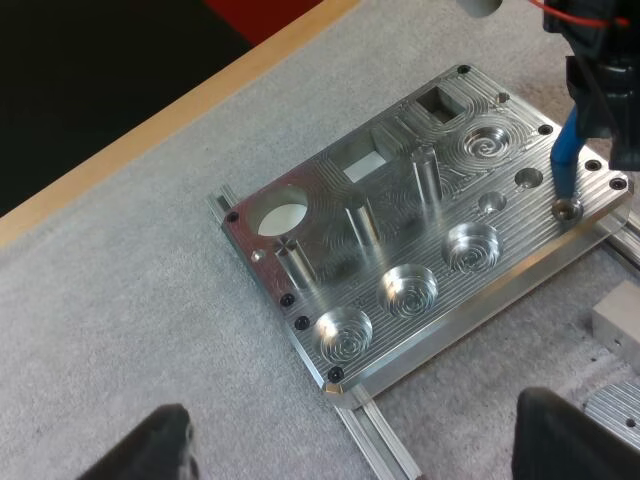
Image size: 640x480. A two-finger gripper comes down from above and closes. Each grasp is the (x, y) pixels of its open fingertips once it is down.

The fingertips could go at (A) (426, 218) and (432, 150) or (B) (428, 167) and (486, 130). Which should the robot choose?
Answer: A

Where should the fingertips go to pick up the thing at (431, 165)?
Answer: [[401, 190], [455, 177]]

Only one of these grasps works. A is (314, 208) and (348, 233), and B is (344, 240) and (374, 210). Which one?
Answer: B

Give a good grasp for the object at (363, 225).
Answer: [[340, 238], [391, 218]]

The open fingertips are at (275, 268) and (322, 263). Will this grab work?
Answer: Yes

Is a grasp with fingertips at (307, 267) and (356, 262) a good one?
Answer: No

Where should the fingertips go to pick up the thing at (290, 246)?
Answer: [[275, 278], [321, 259]]

